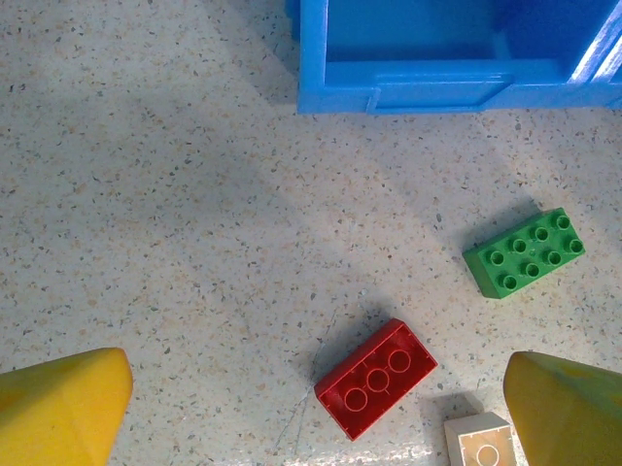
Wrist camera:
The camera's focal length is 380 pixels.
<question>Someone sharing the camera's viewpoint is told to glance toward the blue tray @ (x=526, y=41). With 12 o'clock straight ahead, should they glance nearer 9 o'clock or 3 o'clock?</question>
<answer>3 o'clock</answer>
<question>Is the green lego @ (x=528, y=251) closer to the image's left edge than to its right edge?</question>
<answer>no</answer>
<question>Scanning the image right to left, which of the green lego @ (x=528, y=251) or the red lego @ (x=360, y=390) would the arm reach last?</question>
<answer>the red lego</answer>
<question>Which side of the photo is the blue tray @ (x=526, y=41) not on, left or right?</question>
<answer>left</answer>
